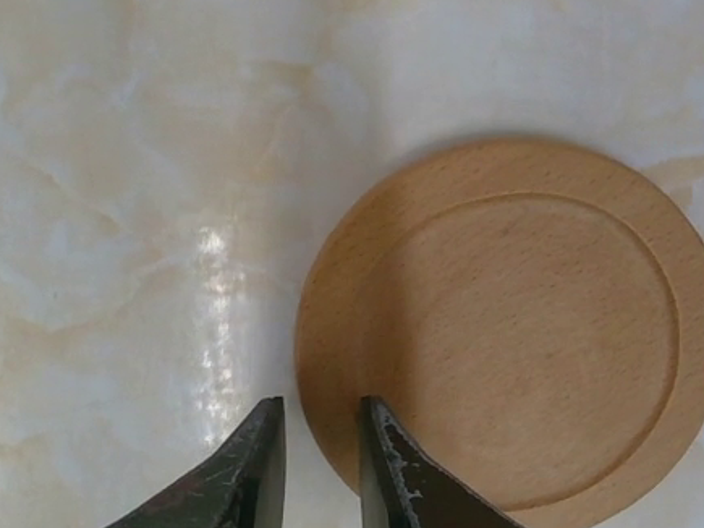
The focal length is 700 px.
* **range to the spot at pixel <20, 10> (millimetres):** 141
* **the lone tan wooden coaster located at <526, 334> camera distance (millimetres):** 146
